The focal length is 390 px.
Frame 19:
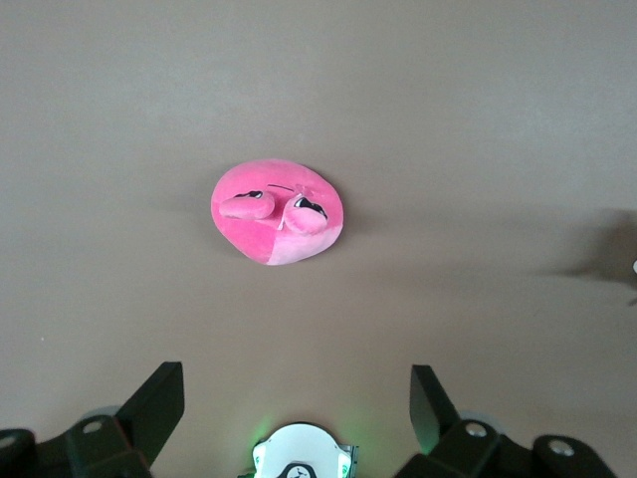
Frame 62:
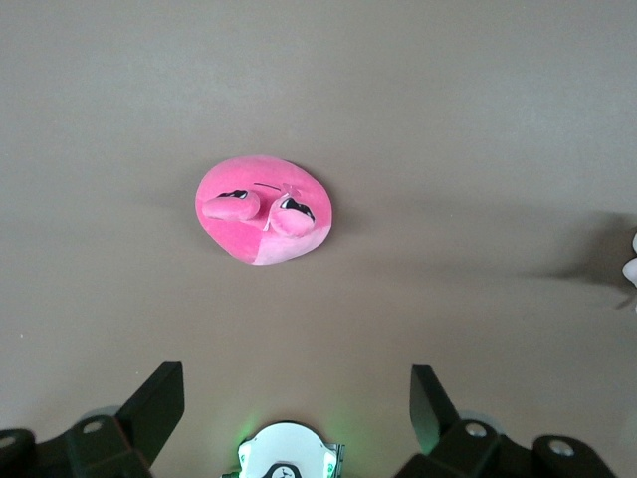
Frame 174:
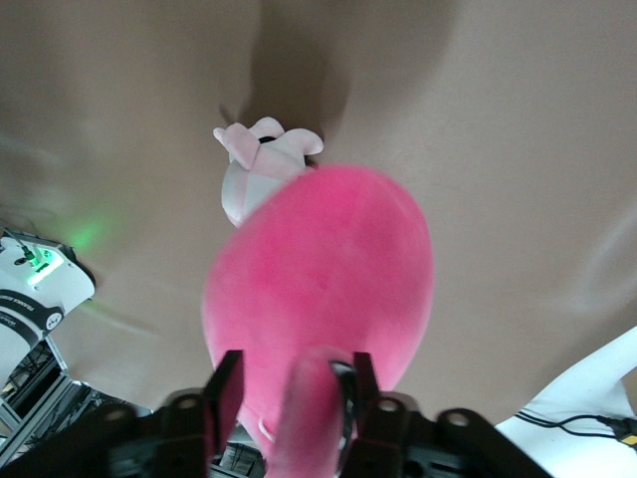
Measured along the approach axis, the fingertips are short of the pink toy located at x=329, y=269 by 2.9 cm.
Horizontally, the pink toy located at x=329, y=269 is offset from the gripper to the right.
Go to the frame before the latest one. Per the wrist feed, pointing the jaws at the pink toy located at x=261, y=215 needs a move up.
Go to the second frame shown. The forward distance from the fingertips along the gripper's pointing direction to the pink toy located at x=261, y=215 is 29.4 cm.
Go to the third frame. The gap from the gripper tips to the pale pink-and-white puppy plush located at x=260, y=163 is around 28.0 cm.
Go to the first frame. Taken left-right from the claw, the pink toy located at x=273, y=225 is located 4.9 cm left.
